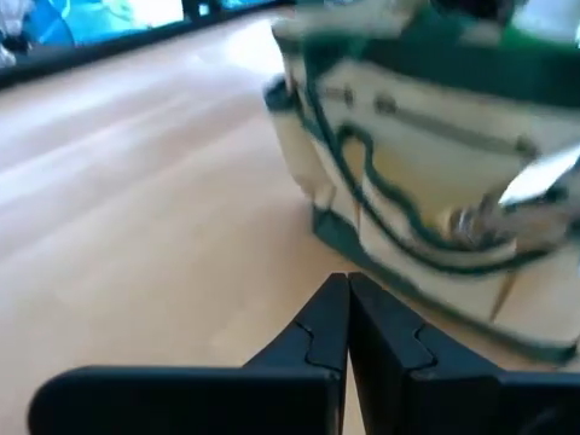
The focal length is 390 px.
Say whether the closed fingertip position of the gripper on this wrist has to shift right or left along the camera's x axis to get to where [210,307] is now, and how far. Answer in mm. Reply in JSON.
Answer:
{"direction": "left", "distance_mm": 59}

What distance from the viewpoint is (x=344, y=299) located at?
8.5cm

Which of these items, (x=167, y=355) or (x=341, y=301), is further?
(x=167, y=355)

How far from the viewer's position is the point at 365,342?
81 mm

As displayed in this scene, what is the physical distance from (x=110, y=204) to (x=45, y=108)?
19.0 cm

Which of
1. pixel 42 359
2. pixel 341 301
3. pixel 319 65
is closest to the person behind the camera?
pixel 341 301

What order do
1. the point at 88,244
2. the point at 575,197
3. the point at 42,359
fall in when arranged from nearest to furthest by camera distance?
the point at 575,197 → the point at 42,359 → the point at 88,244

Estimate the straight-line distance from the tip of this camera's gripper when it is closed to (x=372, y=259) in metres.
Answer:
0.118

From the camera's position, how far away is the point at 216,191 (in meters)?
0.302

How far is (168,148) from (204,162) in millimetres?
41

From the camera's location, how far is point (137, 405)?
3.6 centimetres

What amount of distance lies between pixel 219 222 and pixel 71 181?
12.8 centimetres

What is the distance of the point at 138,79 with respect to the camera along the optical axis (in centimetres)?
46.2

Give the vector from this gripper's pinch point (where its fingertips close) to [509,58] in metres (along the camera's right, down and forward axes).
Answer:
(0.051, -0.068, 0.007)

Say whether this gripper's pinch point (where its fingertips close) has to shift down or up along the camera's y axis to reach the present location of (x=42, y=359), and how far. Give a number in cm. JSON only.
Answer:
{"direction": "down", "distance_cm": 5.0}

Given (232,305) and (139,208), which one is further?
(139,208)

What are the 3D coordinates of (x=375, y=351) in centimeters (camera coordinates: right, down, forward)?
(1.6, 2.5, 7.4)

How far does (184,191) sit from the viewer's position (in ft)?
0.990

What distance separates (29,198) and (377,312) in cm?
30.0

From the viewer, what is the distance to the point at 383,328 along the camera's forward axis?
0.233ft

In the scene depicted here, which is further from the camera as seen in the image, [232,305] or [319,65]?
[232,305]

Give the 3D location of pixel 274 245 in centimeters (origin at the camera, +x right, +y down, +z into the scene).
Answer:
(-1.0, 1.9, 25.9)

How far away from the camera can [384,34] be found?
0.137 m

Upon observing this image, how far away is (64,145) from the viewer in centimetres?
34.9

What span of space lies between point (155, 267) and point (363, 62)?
0.172 meters

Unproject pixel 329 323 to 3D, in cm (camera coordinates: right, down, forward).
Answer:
(0.7, 2.0, 7.3)

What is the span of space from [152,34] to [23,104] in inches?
8.55
